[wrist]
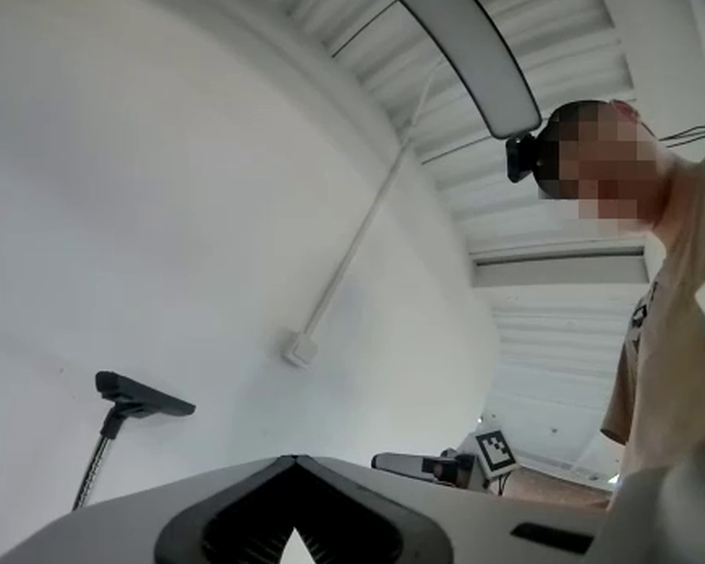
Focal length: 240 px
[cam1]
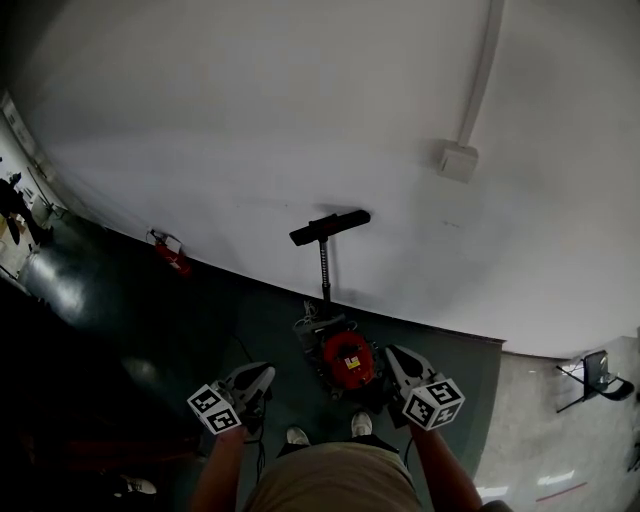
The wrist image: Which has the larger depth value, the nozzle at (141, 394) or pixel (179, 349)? Pixel (179, 349).
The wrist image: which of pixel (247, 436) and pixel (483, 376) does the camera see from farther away Pixel (483, 376).
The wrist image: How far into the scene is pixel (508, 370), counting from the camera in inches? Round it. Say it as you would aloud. Ninety-nine inches.
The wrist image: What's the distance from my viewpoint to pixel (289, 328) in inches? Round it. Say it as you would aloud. Twenty-eight inches.
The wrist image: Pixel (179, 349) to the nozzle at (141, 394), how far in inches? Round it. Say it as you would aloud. Eight inches.
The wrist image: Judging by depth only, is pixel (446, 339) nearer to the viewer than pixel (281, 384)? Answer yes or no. No.
